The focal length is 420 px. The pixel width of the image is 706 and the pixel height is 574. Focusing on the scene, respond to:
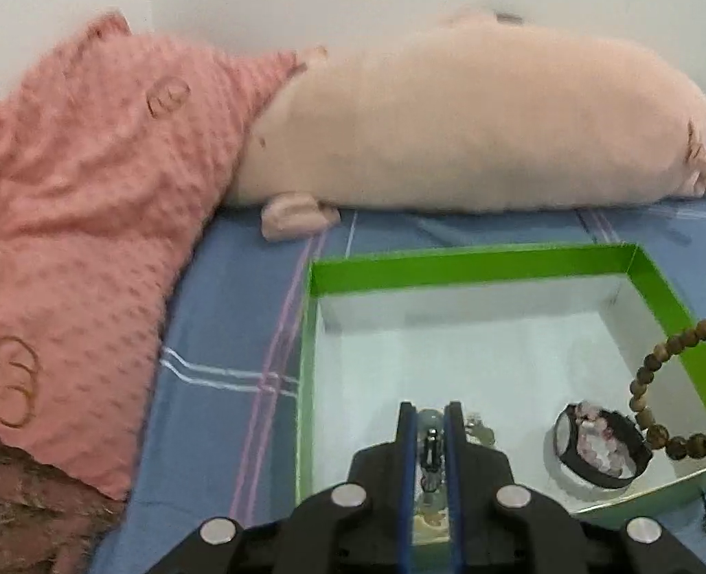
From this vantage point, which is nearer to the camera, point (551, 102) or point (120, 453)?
point (120, 453)

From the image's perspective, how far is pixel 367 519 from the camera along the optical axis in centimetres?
7.4

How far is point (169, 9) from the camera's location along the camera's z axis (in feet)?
1.770

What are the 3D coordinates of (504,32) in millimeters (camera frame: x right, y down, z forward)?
(167, -310, 417)

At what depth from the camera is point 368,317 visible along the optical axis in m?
0.341

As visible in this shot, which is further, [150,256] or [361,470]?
[150,256]

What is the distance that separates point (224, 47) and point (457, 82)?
0.408m

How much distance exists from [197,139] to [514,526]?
0.444 metres

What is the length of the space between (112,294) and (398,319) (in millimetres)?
241

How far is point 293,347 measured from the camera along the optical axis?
347 mm

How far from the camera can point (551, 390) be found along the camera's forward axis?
0.285m

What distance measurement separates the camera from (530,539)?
2.34 inches

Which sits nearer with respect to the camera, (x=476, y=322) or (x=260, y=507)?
(x=260, y=507)

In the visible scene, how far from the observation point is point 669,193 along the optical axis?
16.83 inches

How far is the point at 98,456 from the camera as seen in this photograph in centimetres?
23.4

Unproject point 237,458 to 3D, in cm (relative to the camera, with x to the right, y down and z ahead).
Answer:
(-8.6, 11.8, 27.4)

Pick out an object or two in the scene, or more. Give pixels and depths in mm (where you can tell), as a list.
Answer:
- pink blanket [49, 242]
- green box [668, 300]: 256 mm
- brown wooden bead bracelet [674, 400]
- black watch [598, 445]: 216 mm
- pink plush pillow [474, 125]: 395 mm
